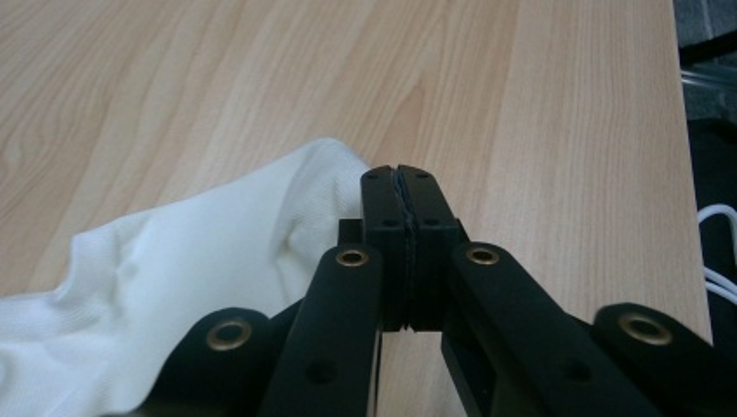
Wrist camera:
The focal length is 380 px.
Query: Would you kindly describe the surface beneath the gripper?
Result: A light wood-grain tabletop
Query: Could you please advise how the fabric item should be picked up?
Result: Pinch a raised fold gently
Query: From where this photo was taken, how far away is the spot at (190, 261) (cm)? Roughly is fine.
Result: 14
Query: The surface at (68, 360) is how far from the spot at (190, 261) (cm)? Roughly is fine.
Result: 4
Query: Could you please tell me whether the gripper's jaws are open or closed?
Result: They are closed
